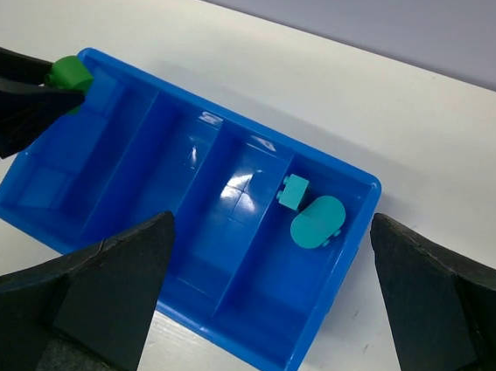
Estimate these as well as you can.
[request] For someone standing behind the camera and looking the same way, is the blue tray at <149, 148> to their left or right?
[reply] Left
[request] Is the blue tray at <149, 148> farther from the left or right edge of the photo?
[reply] Right
